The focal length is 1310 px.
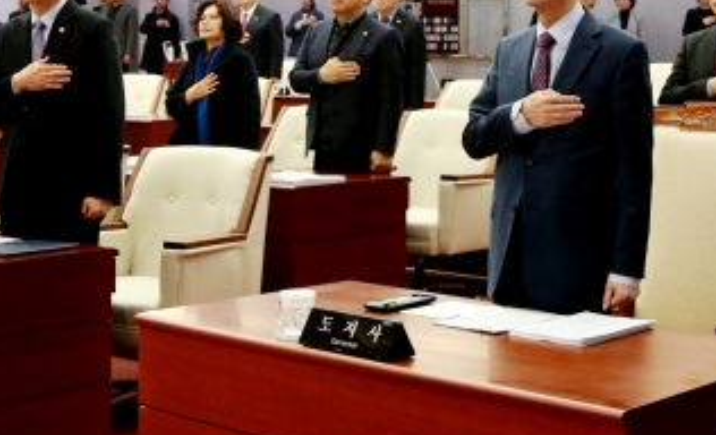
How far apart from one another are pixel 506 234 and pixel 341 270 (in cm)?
222

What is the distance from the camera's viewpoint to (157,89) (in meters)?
9.48

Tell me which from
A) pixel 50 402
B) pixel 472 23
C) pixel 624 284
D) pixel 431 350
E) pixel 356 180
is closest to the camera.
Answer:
pixel 431 350

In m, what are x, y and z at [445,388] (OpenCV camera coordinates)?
(0.15, 0.29, 2.27)

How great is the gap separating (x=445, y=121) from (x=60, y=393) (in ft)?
9.28

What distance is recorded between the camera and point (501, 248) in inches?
122

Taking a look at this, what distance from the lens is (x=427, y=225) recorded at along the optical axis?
577 centimetres

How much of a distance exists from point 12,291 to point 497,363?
72.9 inches

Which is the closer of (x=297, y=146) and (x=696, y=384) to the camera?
(x=696, y=384)

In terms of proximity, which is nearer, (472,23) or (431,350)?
(431,350)

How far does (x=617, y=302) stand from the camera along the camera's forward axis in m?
2.99

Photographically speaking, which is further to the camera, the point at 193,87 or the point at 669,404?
the point at 193,87

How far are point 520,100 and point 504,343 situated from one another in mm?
741

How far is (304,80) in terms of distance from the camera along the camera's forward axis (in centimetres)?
585

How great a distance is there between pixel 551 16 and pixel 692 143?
21.9 inches

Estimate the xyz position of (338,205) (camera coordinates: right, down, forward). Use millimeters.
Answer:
(-73, -51, 5226)

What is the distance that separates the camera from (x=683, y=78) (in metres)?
4.91

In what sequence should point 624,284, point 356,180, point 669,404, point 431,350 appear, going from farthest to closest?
1. point 356,180
2. point 624,284
3. point 431,350
4. point 669,404

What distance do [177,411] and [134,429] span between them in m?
1.75

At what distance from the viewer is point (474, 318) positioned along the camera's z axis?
9.12 feet

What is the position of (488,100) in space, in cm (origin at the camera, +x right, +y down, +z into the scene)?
(33, -29, 329)

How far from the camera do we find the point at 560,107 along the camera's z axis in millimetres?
2895

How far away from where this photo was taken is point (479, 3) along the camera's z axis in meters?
13.4
